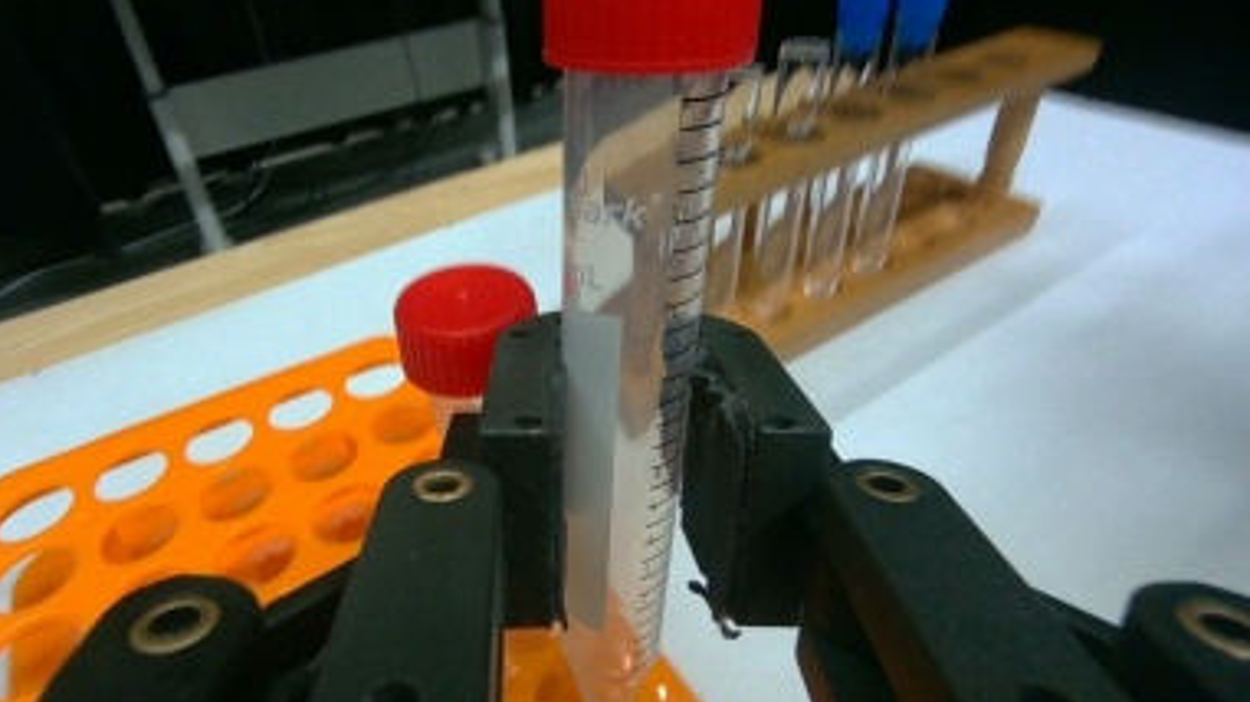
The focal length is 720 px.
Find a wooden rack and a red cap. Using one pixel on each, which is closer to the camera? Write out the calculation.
Wooden rack: at (962, 218), depth ≈ 32.8 cm
Red cap: at (647, 14), depth ≈ 5.9 cm
Compare the depths: 5.9 < 32.8
Answer: red cap
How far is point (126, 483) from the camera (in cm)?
20.2
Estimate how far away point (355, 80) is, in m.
1.640
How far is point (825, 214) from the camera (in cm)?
27.0
